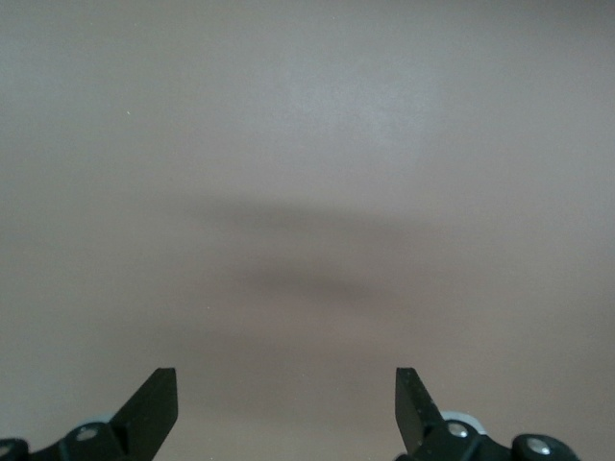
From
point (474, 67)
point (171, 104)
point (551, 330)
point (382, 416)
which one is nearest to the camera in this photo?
point (474, 67)

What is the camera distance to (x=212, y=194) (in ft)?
1.640

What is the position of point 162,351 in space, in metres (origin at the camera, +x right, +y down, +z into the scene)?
(-0.221, 0.176, 0.554)

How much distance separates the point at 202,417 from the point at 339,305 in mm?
283

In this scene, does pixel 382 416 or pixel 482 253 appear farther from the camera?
pixel 382 416

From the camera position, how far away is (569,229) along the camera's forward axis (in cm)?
48.4

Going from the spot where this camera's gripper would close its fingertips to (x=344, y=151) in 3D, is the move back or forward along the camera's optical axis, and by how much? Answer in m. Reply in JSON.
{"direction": "forward", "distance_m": 0.314}

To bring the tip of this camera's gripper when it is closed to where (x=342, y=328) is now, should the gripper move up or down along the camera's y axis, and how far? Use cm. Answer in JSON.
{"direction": "down", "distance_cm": 7.2}

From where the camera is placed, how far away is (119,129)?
1.601 feet

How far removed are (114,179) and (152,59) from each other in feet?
0.540

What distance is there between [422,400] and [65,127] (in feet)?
1.819

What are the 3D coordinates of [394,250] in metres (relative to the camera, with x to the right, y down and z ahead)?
(0.113, 0.021, 0.503)

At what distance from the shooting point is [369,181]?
485 mm

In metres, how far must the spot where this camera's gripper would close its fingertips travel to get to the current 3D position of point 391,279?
0.368

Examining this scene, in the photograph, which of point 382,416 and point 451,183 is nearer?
point 451,183

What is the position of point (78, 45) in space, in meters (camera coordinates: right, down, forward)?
(-0.295, -0.240, 0.468)

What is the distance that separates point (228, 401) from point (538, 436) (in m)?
0.544

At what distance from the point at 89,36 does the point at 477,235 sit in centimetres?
56.0

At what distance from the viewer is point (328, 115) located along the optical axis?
0.470 metres

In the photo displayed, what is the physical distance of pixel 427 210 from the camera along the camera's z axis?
1.605 ft

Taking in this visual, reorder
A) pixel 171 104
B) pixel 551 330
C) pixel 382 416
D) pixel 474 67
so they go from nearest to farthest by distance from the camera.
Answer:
1. pixel 474 67
2. pixel 171 104
3. pixel 551 330
4. pixel 382 416

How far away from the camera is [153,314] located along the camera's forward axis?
542 mm

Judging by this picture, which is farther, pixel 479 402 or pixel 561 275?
pixel 479 402

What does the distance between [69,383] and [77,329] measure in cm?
9.5

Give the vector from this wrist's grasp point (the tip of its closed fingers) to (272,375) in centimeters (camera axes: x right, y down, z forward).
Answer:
(-4.6, 14.7, 38.9)

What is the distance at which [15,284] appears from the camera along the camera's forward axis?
544mm

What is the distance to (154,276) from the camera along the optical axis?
0.530 m
